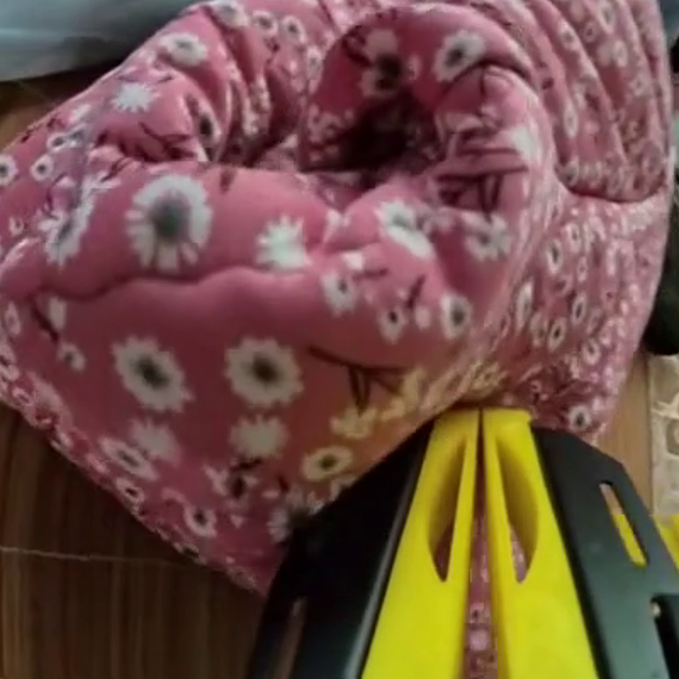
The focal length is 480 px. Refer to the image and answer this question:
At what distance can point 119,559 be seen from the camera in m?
0.179

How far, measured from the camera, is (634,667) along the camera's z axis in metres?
0.048

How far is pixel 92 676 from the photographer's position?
155mm

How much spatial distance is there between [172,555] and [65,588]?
0.162 feet

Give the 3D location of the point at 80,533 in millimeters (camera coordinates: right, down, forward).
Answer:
(-108, 71, 173)

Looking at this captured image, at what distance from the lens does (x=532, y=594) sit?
0.065 metres

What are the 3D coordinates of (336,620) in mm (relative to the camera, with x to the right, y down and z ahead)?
(-2, 43, 67)

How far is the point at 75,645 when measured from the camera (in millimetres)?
156

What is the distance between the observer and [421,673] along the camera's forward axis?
5.7 cm

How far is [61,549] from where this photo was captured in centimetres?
16.6

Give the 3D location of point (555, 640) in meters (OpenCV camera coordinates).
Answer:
(0.031, 0.045, 0.057)

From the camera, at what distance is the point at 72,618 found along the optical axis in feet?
0.521

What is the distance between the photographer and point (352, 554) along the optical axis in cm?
7.9
